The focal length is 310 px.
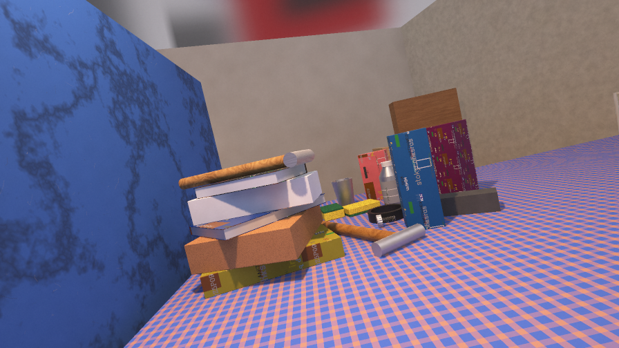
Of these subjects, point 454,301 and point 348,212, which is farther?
point 348,212

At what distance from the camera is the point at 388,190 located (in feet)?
2.836

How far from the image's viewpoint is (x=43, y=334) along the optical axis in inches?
13.69

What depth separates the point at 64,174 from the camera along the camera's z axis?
1.412 ft

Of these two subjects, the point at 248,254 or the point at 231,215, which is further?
the point at 231,215

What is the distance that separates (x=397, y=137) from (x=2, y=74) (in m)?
0.598

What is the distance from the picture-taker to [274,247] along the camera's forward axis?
1.662 feet

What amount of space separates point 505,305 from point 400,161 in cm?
33.7

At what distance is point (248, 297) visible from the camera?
49.2 centimetres

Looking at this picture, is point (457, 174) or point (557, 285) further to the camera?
point (457, 174)

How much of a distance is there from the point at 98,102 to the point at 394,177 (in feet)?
2.288

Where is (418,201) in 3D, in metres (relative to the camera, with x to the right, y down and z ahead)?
(0.219, 0.056, 0.620)

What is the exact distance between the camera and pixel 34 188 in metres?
0.378

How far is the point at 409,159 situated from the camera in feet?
2.015

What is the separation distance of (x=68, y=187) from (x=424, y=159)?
59.4 centimetres

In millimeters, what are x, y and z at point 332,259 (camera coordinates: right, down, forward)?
(43, 159, 571)

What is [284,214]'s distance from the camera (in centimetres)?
58.5
